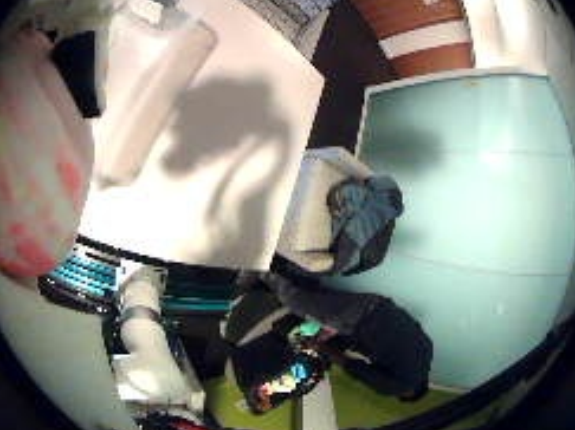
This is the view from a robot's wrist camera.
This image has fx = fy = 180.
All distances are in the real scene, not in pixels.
How much is the distance from the spot at (259, 88) to the spot at (235, 313)? Reply in plain English.

They're about 169.1 centimetres apart.

How far from the camera would you say the spot at (190, 164) is? Reply in plain English.

That's 39.1 centimetres.

Looking at this photo, what's the depth of the spot at (259, 88)? Reply in plain English.

Roughly 45.2 centimetres.

Let me know the depth of the spot at (214, 289). Reply in plain English.

Maybe 55.1 centimetres.

Could you check if the spot at (138, 225) is closer to the camera than 16 centimetres? True or false?

False.

